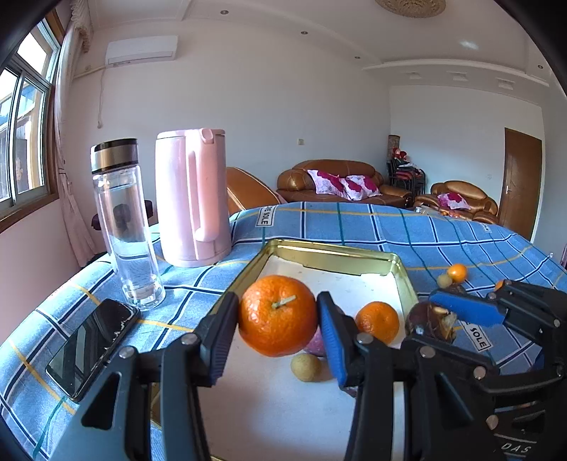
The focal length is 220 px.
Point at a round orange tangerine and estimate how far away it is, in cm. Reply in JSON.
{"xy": [277, 315], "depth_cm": 10.0}
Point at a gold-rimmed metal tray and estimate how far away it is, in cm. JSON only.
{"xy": [333, 256], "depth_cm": 31.3}
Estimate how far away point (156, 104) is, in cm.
167.0
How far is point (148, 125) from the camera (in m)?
1.73
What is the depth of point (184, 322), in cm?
22.7
